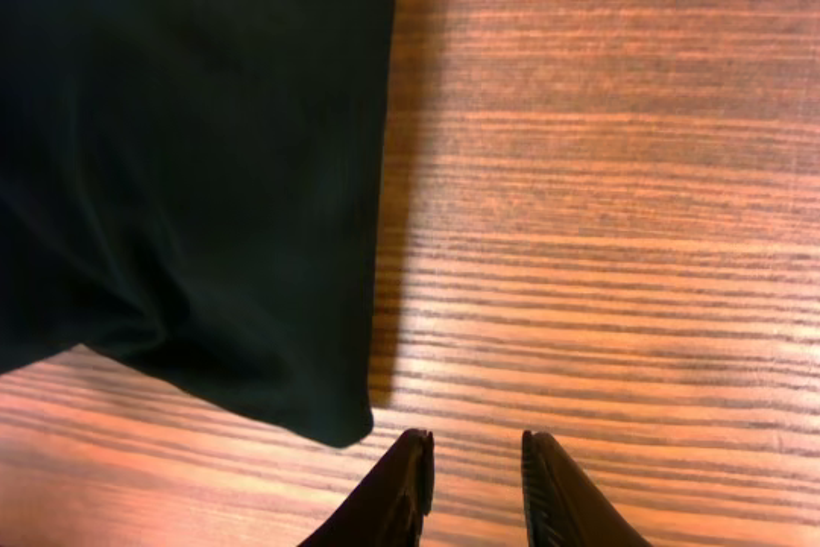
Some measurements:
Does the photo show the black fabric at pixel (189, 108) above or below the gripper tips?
above

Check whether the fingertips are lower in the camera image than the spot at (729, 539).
no

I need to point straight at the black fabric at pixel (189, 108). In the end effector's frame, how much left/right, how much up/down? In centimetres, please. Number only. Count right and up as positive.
[-9.3, 5.4]

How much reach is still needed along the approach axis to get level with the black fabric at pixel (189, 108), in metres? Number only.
0.092

